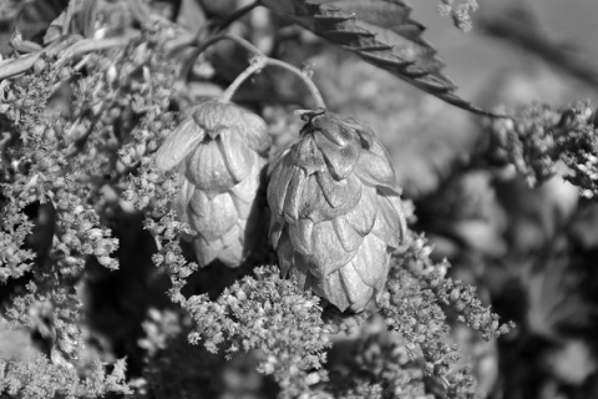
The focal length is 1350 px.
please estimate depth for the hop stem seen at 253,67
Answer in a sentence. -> The camera is separated from the hop stem seen at 253,67 by 258 millimeters.
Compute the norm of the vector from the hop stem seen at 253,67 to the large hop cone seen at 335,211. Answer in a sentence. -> Going straight from the hop stem seen at 253,67 to the large hop cone seen at 335,211 covers 37 millimeters.
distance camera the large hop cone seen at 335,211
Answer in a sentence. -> The large hop cone seen at 335,211 is at a depth of 238 millimeters.
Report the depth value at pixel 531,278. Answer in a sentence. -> In camera coordinates, pixel 531,278 has a depth of 339 millimeters.
